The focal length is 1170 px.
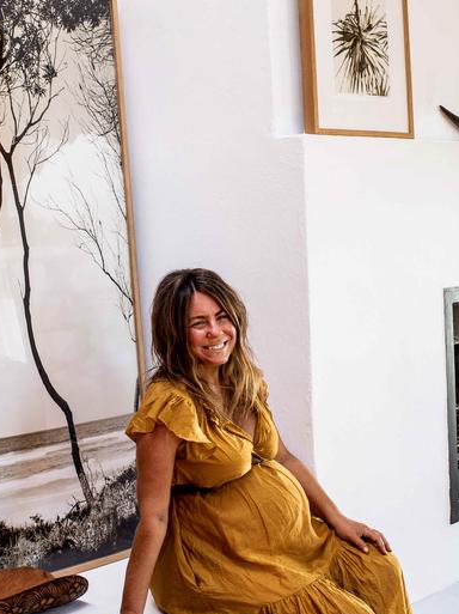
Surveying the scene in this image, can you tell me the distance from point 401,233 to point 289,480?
0.95m

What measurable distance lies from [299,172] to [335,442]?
2.37 feet

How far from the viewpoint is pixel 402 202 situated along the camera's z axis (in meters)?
3.43

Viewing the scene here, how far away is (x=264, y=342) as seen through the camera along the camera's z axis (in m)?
3.19

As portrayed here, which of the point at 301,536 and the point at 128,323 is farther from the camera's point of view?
the point at 128,323

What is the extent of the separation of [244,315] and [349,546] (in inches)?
24.8

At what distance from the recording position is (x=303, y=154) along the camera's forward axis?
306 cm

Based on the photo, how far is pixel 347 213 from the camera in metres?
3.21

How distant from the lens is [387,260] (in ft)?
11.1

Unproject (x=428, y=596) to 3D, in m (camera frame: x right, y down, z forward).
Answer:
(0.61, 0.88, 3.55)

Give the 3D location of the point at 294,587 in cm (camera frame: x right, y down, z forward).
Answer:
(15, 63, 263)

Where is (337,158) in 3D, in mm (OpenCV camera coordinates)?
(290, -397, 3181)

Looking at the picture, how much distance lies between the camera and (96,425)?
3202 millimetres

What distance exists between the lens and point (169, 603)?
2.71m

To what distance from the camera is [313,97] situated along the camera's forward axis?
3.16 m

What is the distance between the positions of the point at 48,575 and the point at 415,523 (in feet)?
3.95

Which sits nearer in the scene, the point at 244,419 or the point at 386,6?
the point at 244,419

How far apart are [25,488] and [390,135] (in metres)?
1.45

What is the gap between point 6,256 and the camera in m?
3.01

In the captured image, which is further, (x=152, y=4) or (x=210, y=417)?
(x=152, y=4)

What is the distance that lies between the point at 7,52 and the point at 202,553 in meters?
1.38
